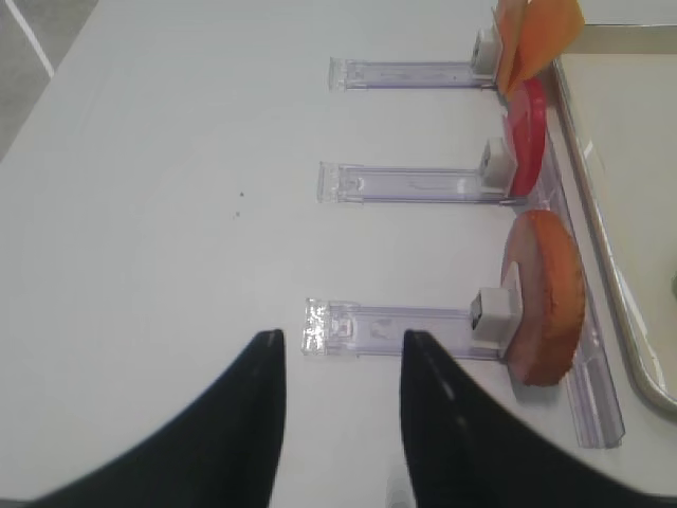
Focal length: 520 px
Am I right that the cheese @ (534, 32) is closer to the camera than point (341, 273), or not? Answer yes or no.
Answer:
no
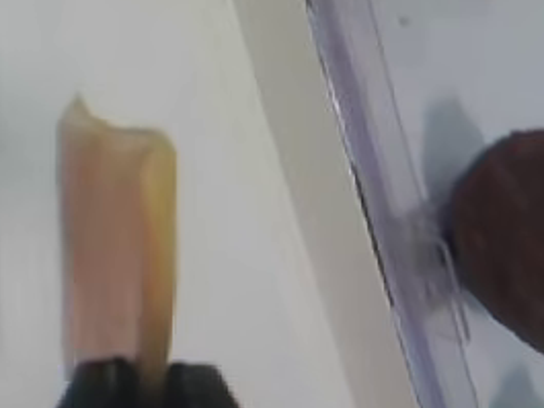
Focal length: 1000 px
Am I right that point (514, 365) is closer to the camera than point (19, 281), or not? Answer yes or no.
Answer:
no
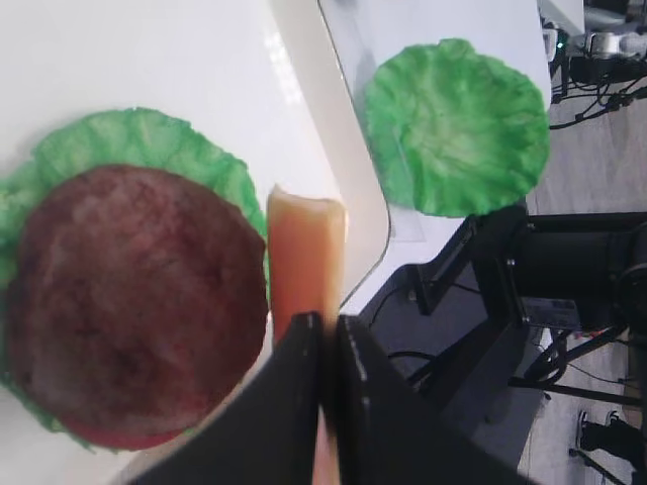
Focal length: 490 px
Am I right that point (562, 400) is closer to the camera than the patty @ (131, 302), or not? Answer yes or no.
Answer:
no
